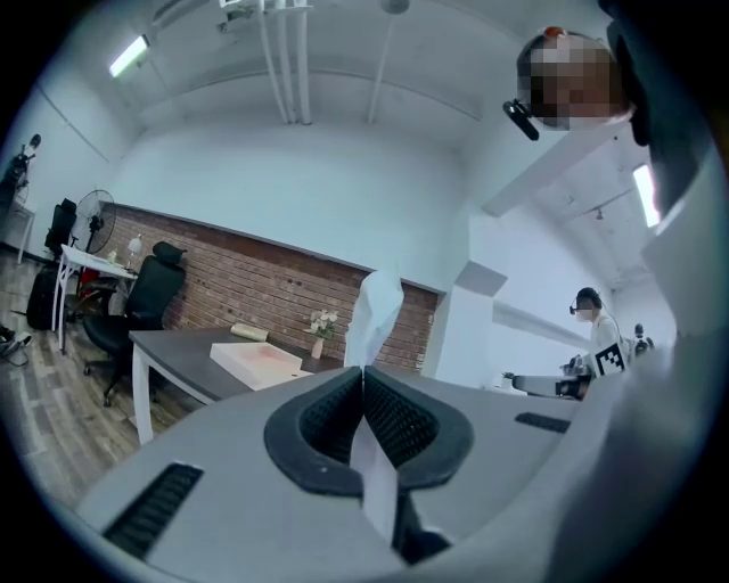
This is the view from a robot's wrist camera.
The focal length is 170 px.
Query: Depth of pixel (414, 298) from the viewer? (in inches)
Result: ~52.3 inches
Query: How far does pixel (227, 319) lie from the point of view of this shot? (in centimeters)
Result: ~109.1 centimeters
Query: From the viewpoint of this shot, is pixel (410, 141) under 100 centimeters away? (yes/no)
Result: no
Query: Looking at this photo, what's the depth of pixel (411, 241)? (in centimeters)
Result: ~125.5 centimeters
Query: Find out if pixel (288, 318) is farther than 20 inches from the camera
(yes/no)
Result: yes
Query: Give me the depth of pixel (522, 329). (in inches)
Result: ~55.8 inches
